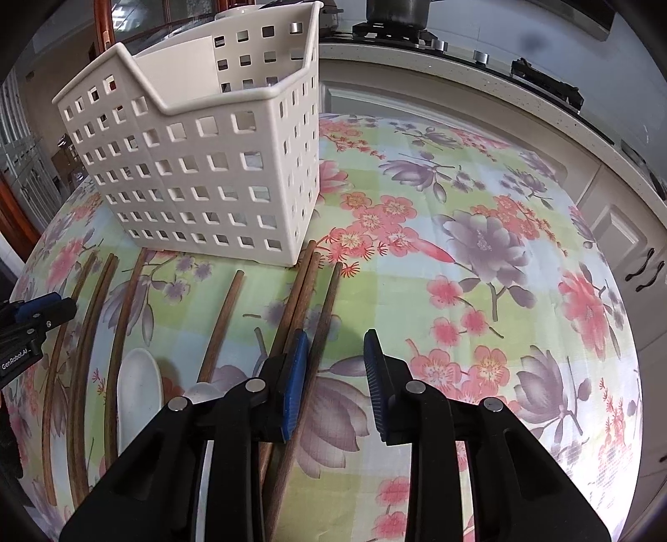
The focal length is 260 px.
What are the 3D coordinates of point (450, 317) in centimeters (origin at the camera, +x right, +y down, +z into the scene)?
(6.8, 2.5, 14.1)

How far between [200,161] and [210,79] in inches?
3.12

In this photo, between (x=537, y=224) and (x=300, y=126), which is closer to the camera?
(x=300, y=126)

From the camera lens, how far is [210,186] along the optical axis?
0.108 metres

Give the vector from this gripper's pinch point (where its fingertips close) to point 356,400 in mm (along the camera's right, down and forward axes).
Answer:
(9, 25, -14)

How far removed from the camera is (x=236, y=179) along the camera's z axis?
0.104 meters

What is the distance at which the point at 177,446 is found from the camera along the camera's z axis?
47mm

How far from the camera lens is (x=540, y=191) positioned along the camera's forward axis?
0.763 ft

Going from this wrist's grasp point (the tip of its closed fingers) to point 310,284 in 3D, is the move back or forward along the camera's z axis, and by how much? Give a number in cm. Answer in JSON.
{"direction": "forward", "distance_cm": 2.3}

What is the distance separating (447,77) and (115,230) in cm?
56.7

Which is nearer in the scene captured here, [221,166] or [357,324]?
[221,166]

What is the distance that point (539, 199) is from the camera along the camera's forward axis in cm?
22.3

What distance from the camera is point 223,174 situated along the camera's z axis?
102mm

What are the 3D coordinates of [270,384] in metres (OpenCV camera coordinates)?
(-0.022, 0.036, 0.079)

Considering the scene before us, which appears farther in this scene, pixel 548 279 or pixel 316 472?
pixel 548 279

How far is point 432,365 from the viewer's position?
0.411 ft

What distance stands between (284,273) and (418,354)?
0.304ft

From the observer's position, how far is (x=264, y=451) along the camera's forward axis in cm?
9.8

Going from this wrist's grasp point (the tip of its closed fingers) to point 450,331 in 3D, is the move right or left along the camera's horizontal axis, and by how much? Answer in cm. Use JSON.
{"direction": "right", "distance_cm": 6.5}

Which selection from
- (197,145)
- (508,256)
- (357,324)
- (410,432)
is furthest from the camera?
(508,256)

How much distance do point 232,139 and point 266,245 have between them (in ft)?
0.219

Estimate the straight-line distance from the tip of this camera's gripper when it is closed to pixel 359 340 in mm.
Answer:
13

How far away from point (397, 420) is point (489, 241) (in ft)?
0.551

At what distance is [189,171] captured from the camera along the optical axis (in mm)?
101

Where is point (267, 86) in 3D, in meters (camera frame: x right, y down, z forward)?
(-0.043, -0.120, 0.127)

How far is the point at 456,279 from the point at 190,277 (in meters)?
0.178

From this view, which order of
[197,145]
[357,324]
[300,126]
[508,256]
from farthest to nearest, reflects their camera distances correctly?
[508,256] → [357,324] → [300,126] → [197,145]
